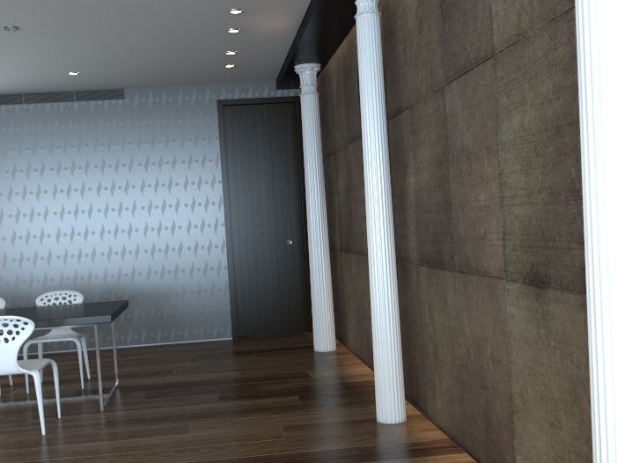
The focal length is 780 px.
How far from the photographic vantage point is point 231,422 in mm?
5239

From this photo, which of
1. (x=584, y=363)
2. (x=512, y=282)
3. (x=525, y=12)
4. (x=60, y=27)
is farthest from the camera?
(x=60, y=27)

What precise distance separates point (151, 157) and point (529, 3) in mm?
6488

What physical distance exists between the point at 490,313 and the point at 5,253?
6.68m

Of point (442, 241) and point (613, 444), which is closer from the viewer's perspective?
point (613, 444)

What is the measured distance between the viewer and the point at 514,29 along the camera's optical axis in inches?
130

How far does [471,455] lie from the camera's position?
13.7 ft

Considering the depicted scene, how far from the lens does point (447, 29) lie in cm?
417

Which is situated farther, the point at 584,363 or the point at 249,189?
the point at 249,189

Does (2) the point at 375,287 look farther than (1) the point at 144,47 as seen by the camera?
No

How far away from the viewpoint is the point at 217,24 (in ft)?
21.3

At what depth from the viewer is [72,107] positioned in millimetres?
8929

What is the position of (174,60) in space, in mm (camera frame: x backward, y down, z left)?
(-7724, -1688, 1322)

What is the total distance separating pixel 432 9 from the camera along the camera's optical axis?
4.41 meters

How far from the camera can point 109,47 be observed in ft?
23.0

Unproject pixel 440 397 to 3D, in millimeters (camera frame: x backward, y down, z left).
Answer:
(-4704, 1001, -796)

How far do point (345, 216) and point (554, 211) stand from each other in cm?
462

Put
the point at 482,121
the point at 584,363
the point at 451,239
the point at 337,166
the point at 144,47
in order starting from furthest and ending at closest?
the point at 337,166 > the point at 144,47 > the point at 451,239 > the point at 482,121 > the point at 584,363

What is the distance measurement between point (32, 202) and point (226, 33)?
3.50 m

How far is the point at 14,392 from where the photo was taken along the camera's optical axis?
6.71 m

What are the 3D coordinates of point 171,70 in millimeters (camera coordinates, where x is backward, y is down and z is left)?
(-8221, -1687, 1444)

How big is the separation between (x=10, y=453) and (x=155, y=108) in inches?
202

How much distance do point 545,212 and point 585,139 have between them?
1.03 meters
